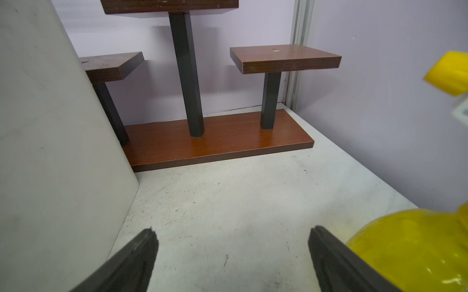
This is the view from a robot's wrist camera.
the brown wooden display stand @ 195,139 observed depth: 34.8 centimeters
